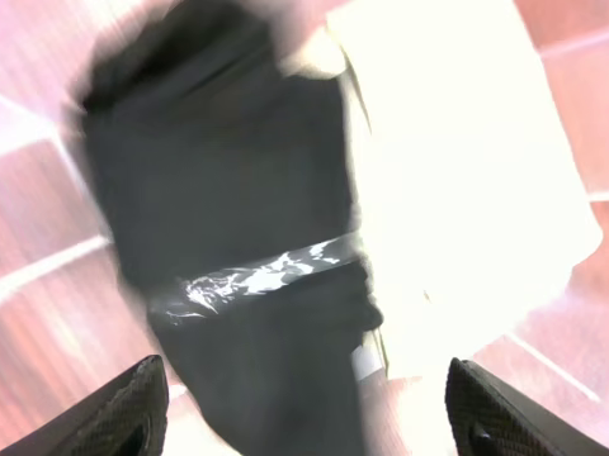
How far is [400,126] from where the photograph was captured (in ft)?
0.664

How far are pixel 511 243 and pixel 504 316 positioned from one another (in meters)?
0.039

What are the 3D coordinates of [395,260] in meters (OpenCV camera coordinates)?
(0.046, 0.016, 0.208)

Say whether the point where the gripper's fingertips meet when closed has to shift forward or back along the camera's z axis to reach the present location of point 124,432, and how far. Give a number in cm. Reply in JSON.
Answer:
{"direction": "back", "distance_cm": 2.1}

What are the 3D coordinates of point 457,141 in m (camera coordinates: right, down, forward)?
(0.078, -0.044, 0.208)

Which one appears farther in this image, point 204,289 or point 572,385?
point 572,385

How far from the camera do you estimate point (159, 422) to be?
91 mm

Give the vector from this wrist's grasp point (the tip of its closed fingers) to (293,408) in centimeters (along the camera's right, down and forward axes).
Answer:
(-0.8, 6.1, 12.3)

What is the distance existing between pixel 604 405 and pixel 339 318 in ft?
0.943

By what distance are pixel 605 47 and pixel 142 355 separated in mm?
389

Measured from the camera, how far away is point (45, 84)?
0.748 feet

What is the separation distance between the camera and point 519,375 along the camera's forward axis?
1.038 ft

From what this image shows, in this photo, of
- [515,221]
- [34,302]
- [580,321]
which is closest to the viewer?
[515,221]

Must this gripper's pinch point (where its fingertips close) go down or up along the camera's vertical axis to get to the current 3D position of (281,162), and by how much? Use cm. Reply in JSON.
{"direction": "up", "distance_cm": 6.6}

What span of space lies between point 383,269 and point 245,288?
70mm

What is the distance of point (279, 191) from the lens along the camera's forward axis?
0.199 meters

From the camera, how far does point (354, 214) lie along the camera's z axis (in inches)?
8.07

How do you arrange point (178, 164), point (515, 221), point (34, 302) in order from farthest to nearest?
point (34, 302) → point (515, 221) → point (178, 164)

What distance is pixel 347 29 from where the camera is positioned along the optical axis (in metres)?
0.197

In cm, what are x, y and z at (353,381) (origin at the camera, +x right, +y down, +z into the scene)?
(2.6, 8.2, 21.9)

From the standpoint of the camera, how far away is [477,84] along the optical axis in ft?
0.684

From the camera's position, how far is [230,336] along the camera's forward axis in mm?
208

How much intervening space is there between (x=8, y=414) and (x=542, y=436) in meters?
0.291

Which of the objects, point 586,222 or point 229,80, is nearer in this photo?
point 229,80

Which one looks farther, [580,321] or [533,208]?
[580,321]

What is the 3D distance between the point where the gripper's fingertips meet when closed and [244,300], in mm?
114

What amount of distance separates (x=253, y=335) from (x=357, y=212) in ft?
0.266
